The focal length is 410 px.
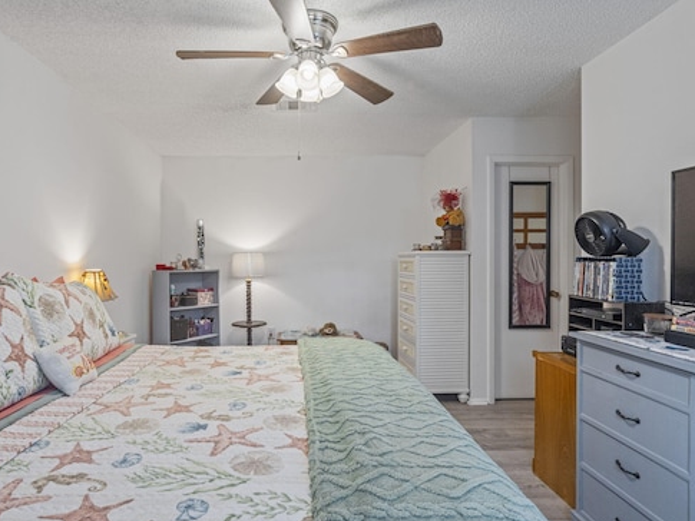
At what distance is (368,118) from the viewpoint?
3.44 metres

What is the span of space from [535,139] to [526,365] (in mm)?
1969

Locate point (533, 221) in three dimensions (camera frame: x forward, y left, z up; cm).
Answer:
(386, -164, 34)

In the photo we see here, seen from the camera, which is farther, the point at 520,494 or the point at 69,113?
the point at 69,113

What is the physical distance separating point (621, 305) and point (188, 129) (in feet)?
11.0

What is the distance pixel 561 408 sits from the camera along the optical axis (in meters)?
2.27

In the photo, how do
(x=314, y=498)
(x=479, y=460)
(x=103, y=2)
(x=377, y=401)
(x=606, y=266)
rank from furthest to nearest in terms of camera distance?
(x=606, y=266) → (x=103, y=2) → (x=377, y=401) → (x=479, y=460) → (x=314, y=498)

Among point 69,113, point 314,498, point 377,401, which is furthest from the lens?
point 69,113

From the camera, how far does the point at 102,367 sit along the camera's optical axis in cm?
179

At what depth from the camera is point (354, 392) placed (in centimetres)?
147

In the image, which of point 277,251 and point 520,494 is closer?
point 520,494

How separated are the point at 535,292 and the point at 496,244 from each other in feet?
1.85

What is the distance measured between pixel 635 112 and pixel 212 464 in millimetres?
2568

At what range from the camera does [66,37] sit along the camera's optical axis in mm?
2054

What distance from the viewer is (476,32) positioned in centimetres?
222

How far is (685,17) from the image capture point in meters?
2.02

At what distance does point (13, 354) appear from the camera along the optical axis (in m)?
1.31

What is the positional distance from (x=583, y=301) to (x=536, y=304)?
165 centimetres

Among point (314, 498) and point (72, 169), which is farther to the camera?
point (72, 169)

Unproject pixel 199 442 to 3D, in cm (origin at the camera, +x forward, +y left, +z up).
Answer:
(108, 41, -50)

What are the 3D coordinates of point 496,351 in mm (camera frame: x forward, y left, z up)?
(3796, -1306, -817)

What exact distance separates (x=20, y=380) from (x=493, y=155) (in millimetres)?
3568

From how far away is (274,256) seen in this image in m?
4.56
